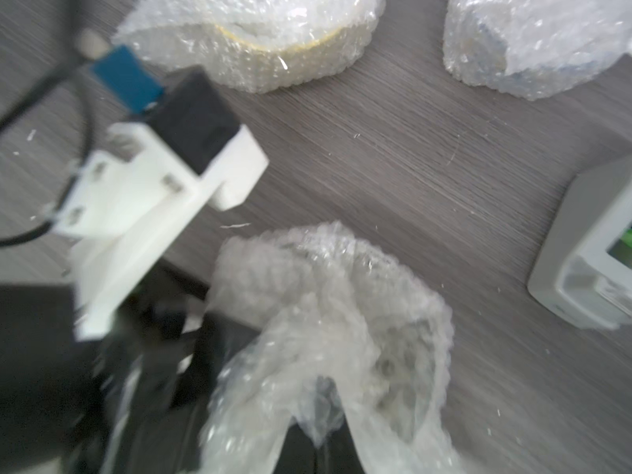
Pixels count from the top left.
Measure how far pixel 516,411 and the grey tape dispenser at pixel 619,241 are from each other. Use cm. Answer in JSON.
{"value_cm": 12.8}
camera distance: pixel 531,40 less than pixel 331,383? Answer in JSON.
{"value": false}
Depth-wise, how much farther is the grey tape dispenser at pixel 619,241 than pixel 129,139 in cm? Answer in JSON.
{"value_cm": 8.8}
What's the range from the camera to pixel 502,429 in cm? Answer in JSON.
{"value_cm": 17.7}
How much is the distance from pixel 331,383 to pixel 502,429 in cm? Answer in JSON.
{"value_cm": 17.1}
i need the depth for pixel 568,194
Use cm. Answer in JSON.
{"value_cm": 20.4}
